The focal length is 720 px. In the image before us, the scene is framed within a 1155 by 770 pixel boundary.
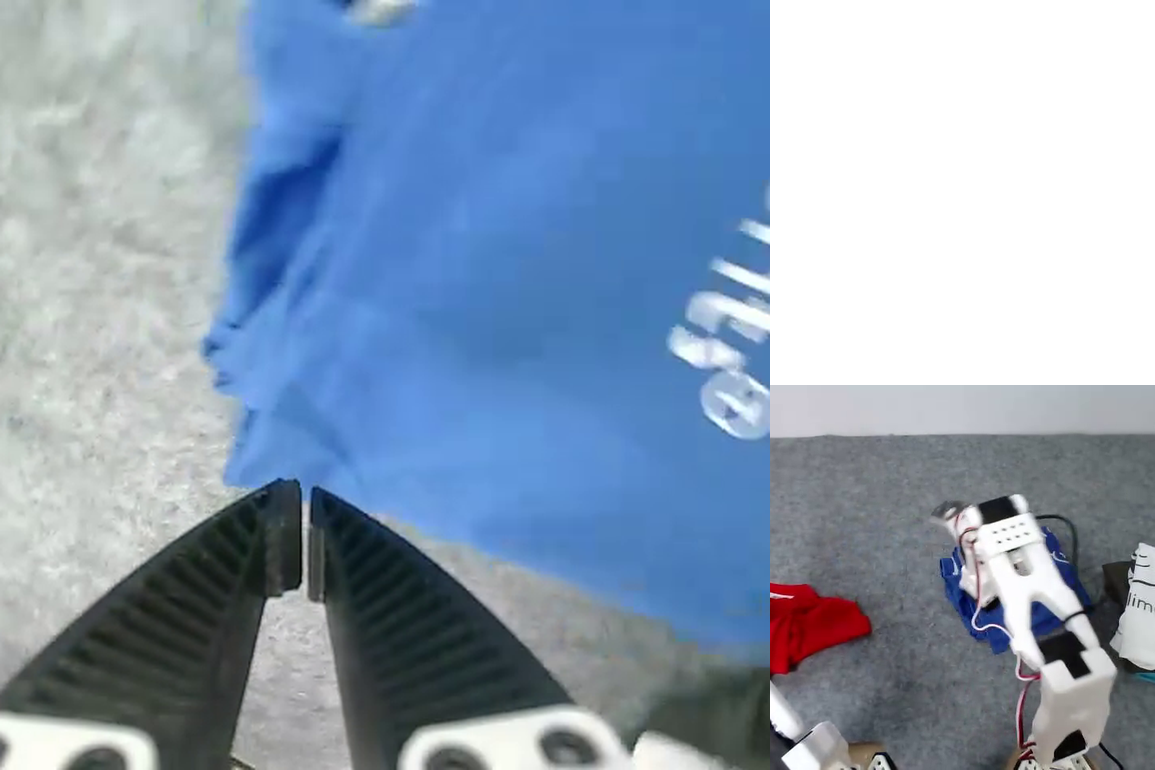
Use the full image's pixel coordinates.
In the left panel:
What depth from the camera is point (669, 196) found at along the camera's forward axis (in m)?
0.16

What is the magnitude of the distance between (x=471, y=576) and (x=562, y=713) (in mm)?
144

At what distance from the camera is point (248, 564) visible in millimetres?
109

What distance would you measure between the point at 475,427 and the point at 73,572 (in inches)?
5.33

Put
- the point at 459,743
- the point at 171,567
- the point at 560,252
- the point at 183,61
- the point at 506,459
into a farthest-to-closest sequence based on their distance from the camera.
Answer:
1. the point at 506,459
2. the point at 560,252
3. the point at 183,61
4. the point at 171,567
5. the point at 459,743

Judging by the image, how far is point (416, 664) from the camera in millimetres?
89

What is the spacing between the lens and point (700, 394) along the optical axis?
184 millimetres

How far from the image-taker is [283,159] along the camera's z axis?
153mm

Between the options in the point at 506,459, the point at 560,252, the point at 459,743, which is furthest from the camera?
the point at 506,459

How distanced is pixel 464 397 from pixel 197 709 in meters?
0.12

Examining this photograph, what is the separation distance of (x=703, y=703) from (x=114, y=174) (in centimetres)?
23.6

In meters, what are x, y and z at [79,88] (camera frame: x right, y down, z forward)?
(-0.063, -0.061, 0.146)

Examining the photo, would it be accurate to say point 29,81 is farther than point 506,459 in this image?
No

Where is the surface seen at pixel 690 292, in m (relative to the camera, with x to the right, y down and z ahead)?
(0.070, -0.021, 0.169)

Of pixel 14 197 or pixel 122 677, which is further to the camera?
pixel 14 197

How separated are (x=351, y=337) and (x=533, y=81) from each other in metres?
0.07

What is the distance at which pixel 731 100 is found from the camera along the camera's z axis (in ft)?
0.48

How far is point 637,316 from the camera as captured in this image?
0.17 m

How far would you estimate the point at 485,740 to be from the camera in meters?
0.07

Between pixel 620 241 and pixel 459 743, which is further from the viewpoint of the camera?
pixel 620 241

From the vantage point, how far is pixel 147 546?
0.22 m

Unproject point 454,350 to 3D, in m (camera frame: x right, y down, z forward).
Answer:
(0.017, -0.008, 0.178)

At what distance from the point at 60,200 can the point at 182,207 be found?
0.03 meters
